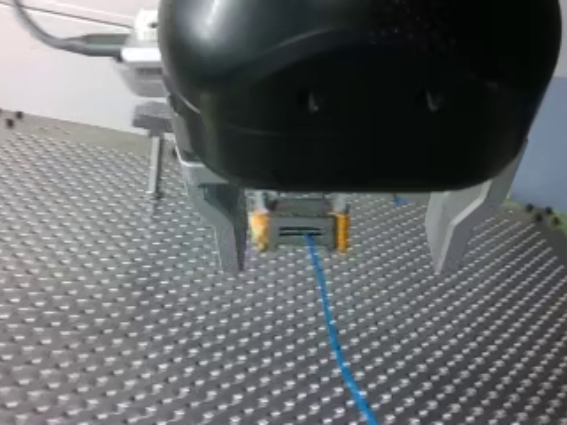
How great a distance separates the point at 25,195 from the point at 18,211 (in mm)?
30

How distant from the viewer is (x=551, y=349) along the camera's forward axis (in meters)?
0.524

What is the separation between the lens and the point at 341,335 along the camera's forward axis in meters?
0.482

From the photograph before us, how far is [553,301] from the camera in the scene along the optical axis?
0.597 metres

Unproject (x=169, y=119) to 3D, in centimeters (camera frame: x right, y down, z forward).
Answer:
(-11.0, -9.0, 52.5)

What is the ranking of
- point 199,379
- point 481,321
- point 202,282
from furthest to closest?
point 481,321 → point 202,282 → point 199,379

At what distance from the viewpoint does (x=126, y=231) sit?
55.4 cm

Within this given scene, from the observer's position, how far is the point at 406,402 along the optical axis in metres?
0.433

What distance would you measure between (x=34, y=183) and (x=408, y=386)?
1.456ft

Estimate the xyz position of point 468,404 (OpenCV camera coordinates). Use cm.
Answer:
(15.3, 15.9, 44.0)

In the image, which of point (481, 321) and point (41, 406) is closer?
point (41, 406)

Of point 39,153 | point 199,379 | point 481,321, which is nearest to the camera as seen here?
point 199,379

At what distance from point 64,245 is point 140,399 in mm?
197

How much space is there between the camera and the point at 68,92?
3.672 feet

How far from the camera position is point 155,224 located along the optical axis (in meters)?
0.576

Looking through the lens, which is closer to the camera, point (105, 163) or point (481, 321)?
point (481, 321)

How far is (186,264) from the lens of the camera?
1.723ft

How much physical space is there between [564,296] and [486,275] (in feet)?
0.298

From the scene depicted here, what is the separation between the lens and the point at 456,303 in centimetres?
55.9

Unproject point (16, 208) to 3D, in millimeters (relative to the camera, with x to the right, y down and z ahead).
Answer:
(-268, -4, 552)

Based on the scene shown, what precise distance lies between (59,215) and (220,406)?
28.1 cm

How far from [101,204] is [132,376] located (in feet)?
0.797

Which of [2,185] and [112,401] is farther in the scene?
[2,185]
